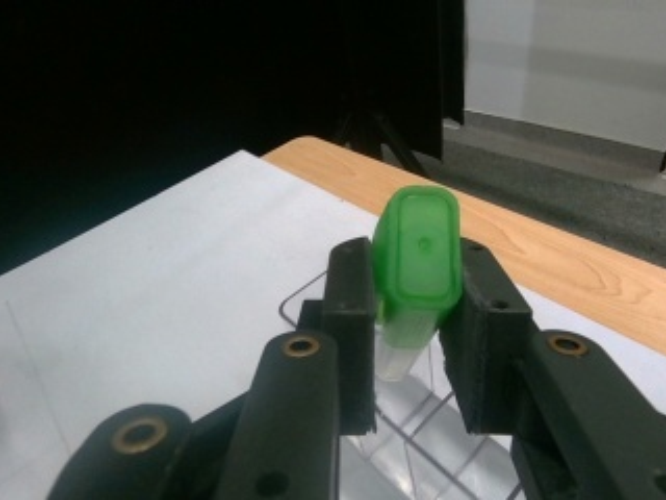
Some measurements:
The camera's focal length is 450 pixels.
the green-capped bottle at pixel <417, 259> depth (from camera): 3.4 inches
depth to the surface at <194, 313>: 15.0 inches
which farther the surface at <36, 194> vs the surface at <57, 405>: the surface at <36, 194>
